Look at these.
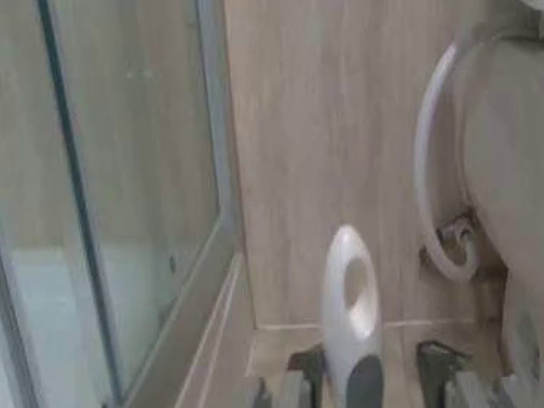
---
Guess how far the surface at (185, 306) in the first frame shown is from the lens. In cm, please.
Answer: 65.8
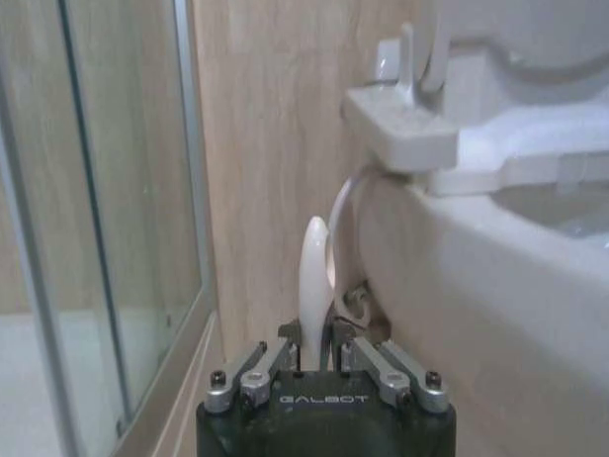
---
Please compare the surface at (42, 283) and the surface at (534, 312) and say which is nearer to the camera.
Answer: surface at (534, 312)
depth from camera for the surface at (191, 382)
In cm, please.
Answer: 64.0
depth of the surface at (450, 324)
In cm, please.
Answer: 34.2
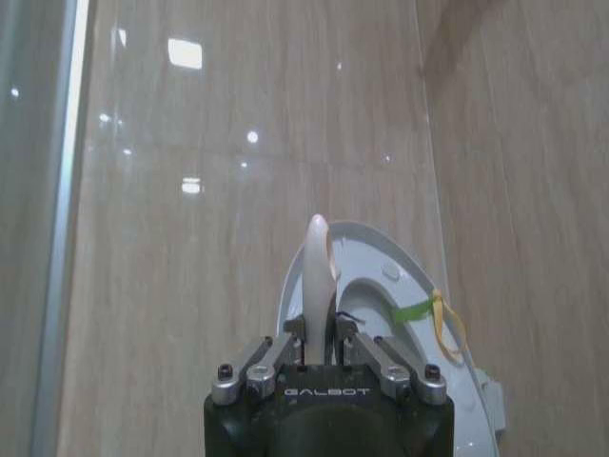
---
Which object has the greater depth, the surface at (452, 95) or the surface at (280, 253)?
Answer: surface at (452, 95)
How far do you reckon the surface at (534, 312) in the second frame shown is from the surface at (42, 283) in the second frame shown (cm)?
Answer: 43.7
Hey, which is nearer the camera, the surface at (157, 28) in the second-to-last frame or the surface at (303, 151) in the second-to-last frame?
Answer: surface at (157, 28) in the second-to-last frame
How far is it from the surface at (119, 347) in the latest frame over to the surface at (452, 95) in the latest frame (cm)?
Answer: 112.4
